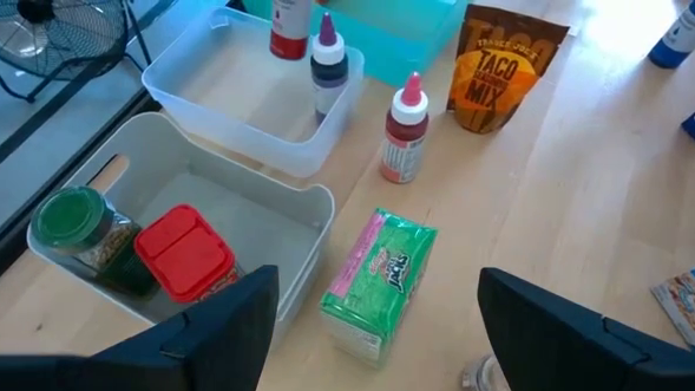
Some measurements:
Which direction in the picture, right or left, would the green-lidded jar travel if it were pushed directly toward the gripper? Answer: right
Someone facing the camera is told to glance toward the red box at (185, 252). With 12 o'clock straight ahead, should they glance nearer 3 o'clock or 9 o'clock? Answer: 3 o'clock
